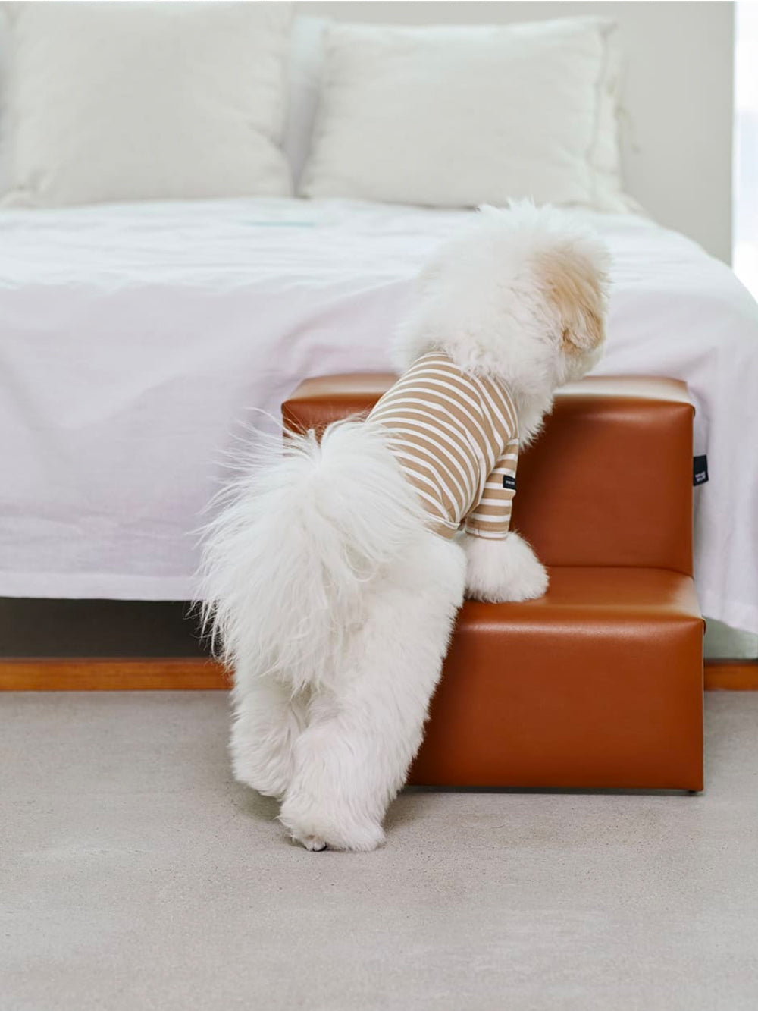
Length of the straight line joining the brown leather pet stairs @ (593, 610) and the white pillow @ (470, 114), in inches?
Around 61.4 in, point to point.
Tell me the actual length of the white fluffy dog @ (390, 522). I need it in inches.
Best guess, 24.8 in.
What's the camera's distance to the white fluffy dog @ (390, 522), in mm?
Looks like 1817 mm.
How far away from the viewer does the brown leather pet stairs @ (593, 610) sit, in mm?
I'd say 1974 mm.
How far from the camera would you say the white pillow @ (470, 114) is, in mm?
3319 mm, roughly.
